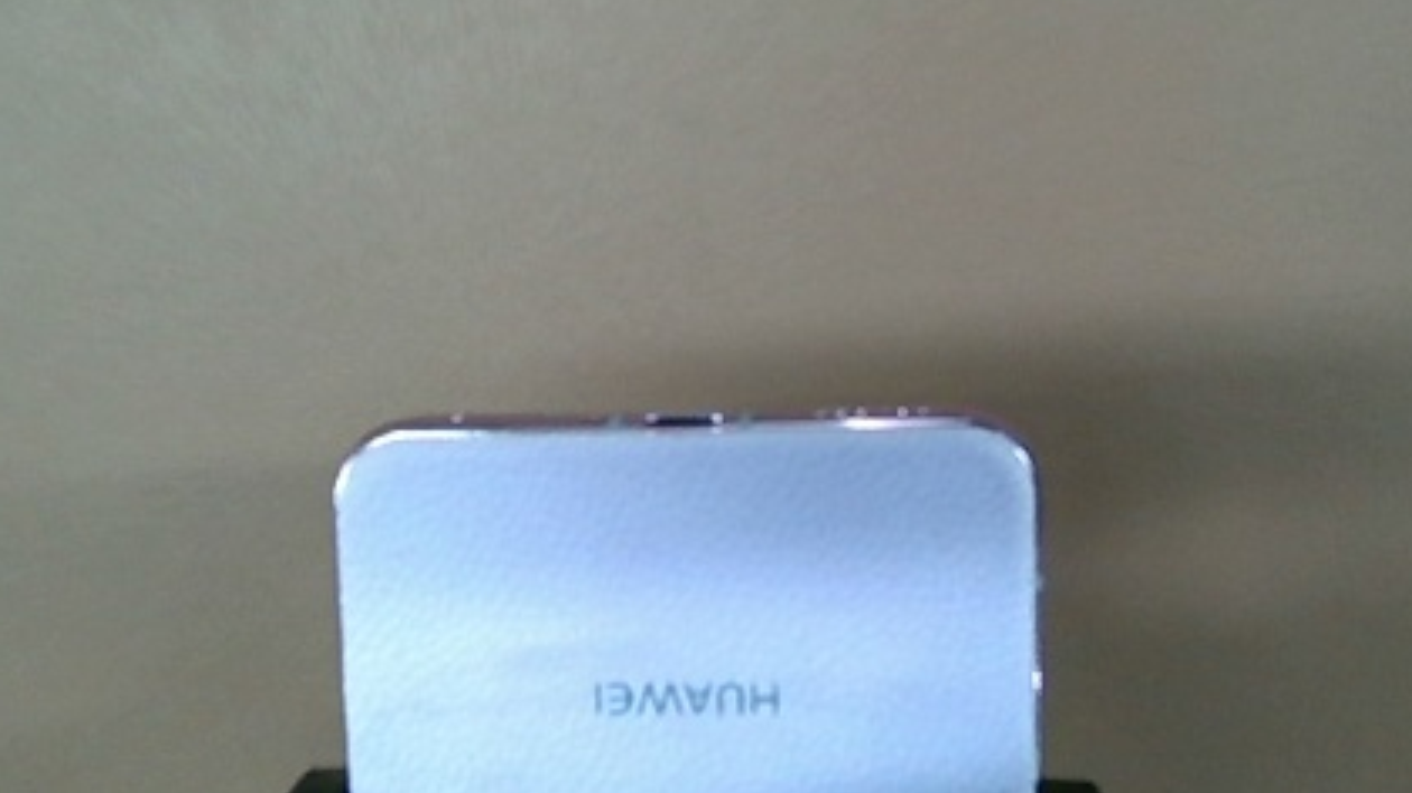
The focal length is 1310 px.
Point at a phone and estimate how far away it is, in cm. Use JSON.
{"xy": [690, 677], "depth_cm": 13.5}
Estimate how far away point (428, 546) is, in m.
0.135
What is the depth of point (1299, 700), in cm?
23.7
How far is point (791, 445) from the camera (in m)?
0.135
